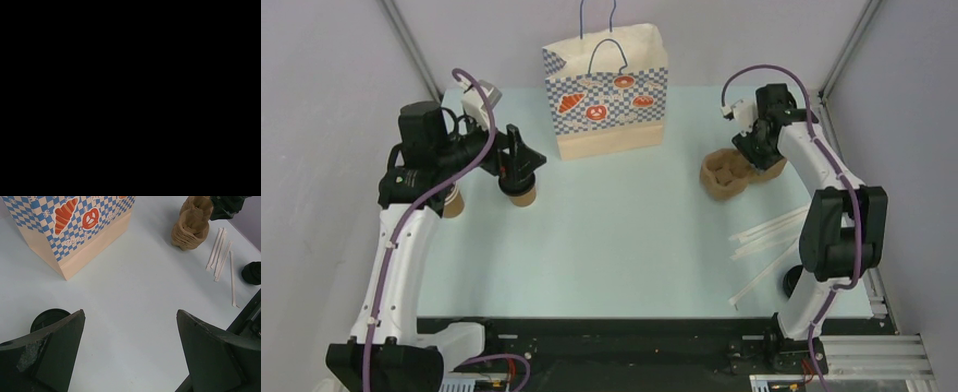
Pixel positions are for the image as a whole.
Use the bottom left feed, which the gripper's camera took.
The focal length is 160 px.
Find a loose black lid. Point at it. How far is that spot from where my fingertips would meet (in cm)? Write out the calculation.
Where the fingertips would meet: pixel (130, 314), depth ≈ 14.9 cm
Loose black lid: pixel (252, 273), depth ≈ 57.0 cm
Ahead = object depth - fingertip depth = 57.0 - 14.9 = 42.1 cm
Right of the fingertips ≈ 44.0 cm
Down from the fingertips ≈ -9.7 cm
Straight-line distance = sqrt(ahead^2 + right^2 + down^2) = sqrt(42.1^2 + 44.0^2 + (-9.7)^2) = 61.7 cm
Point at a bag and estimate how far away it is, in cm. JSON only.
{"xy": [74, 229], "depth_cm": 33.1}
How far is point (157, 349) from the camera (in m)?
0.447
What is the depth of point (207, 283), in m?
0.564
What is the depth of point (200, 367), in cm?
9.9
